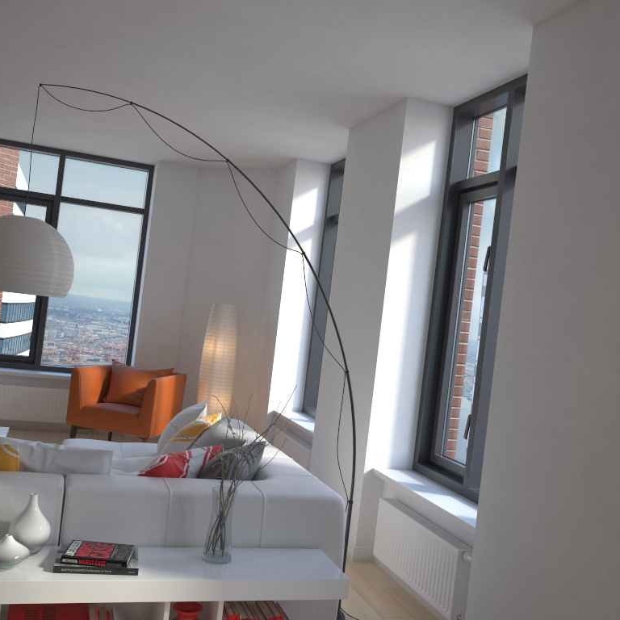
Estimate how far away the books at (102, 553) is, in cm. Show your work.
Opposite edges: (63, 552), (131, 557)
Actual span ≈ 26.0 cm
Span in pixels = sqrt((131 - 63)^2 + (557 - 552)^2) = 68 px
Focal length ≈ 720 px
Depth = focal length * actual span / span in pixels = 720 * 26.0 / 68 = 275.3 cm
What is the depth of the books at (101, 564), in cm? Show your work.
Opposite edges: (56, 556), (138, 559)
Actual span ≈ 31.2 cm
Span in pixels = sqrt((138 - 56)^2 + (559 - 556)^2) = 82 px
Depth = focal length * actual span / span in pixels = 720 * 31.2 / 82 = 274.0 cm
